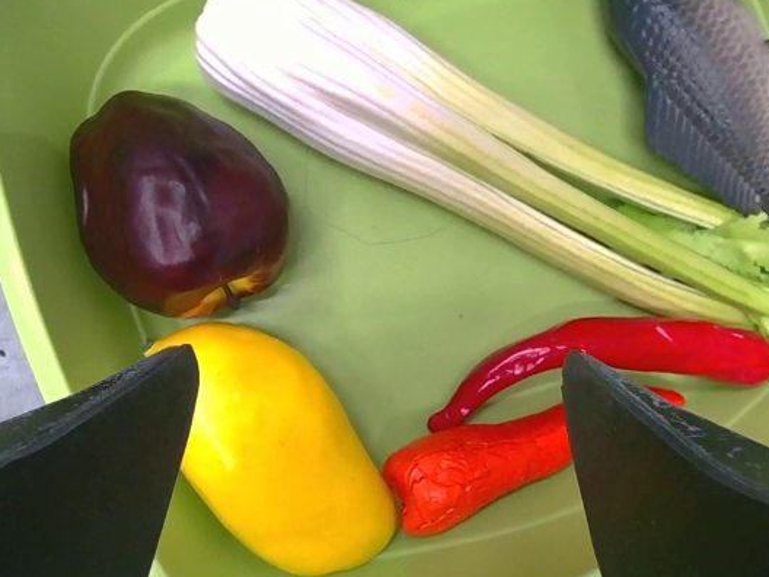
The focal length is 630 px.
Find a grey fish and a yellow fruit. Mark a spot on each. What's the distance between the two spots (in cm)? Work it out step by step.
Grey fish: at (726, 128), depth ≈ 27.7 cm
Yellow fruit: at (280, 468), depth ≈ 22.3 cm
Difference across the image ≈ 23.0 cm
Depth difference = 27.7 − 22.3 = 5.4 cm
Straight-line distance = √(difference across the image² + depth difference²) = √(23.0² + 5.4²) = 23.6 cm
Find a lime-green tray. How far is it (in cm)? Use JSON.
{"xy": [404, 293], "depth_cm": 28.6}
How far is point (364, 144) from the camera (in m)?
0.255
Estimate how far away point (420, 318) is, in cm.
28.7
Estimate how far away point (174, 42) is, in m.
0.263
